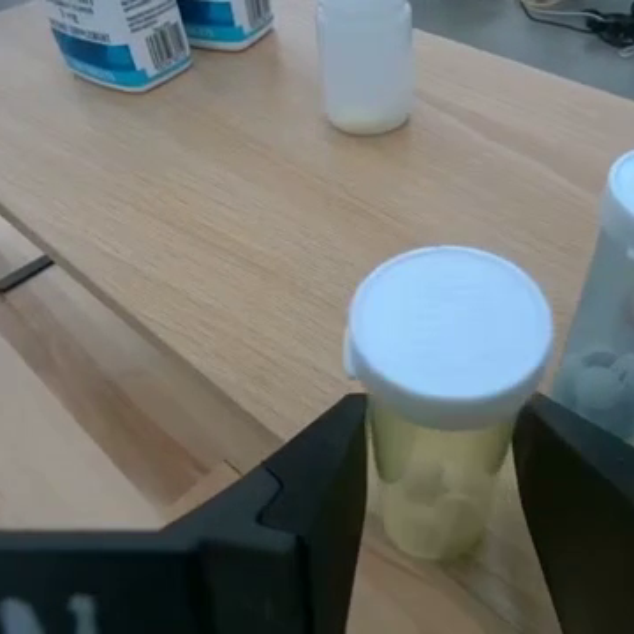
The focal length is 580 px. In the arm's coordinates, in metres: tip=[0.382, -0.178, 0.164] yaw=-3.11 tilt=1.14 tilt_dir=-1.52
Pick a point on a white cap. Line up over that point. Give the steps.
White cap: pixel (451, 331)
Where the gripper would land: (444, 419)
Offset right in the image ≈ 0.000 m
Offset up in the image ≈ -0.004 m
Image right, in the arm's axes = (cos(yaw), sin(yaw)) = (cos(-3.11), sin(-3.11)) = (-1.000, -0.032)
Image up, in the arm's axes = (-sin(yaw), cos(yaw)) = (0.032, -1.000)
Move = offset right × image right + offset up × image up = 0.000 × (-1.000, -0.032) + (-0.004) × (0.032, -1.000) = (0.000, 0.004) m
Goal = tip + move = (0.382, -0.178) + (0.000, 0.004) = (0.382, -0.174) m
Length of the move = √(0.000² + 0.004²) = 0.004 m
Lined up to begin with (within 0.02 m)? 0.004 < 0.02, so yes
